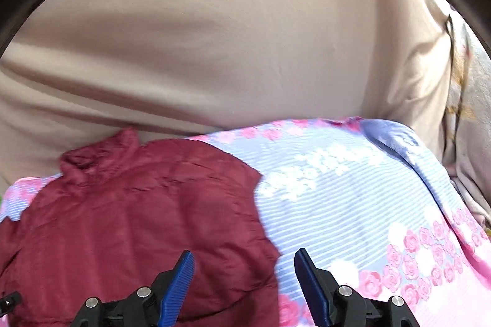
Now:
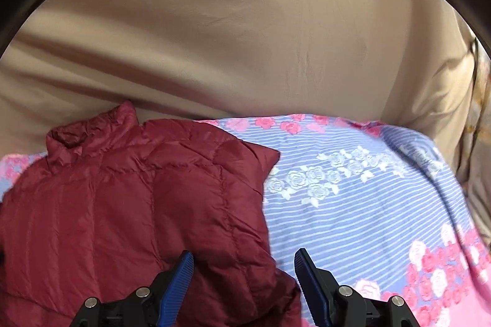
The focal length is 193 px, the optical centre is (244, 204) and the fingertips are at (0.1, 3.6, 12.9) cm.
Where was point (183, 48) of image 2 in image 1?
[171, 77]
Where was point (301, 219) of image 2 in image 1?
[280, 212]
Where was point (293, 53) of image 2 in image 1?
[266, 67]
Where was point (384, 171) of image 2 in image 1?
[360, 163]
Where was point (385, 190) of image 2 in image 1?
[360, 180]
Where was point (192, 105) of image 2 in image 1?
[185, 124]
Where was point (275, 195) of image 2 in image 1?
[258, 194]
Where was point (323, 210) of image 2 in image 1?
[300, 202]
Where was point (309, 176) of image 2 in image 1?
[288, 175]
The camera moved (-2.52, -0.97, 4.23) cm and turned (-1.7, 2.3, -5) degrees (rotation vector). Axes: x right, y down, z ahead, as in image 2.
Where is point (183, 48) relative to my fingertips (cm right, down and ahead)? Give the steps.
Match in image 1: (171, 77)
Lens distortion: too large to triangulate
Estimated depth ≈ 17.1 cm
Right of the camera ≈ -7.6 cm
Down from the camera ≈ -19.3 cm
From the fingertips = (right, down, depth) - fingertips = (-7.6, -19.3, 17.1) - (0.1, 3.6, 12.9) = (-7.7, -22.9, 4.2) cm
Between the fingers? no
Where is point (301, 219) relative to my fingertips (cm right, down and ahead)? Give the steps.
Match in image 1: (280, 212)
Lens distortion: small
Without the rotation = (280, 212) rotated by (1.7, -2.3, 5) degrees = (271, 209)
Disparity in x = 271 - 301 = -30 px
Pixels from centre = 271 - 244 = 27 px
Depth = (focal length * move right - pixels from centre * move ahead) / disparity = (193 * (-2.52) - 27 * 4.23) / (-30) = (-486.36 - 114.21) / (-30) = -600.57 / (-30) = 20.0 cm
Right of the camera ≈ 6.1 cm
Down from the camera ≈ 1.6 cm
From the fingertips = (right, down, depth) - fingertips = (6.1, 1.6, 20.0) - (0.1, 3.6, 12.9) = (6.0, -2.0, 7.1) cm
Between the fingers? no
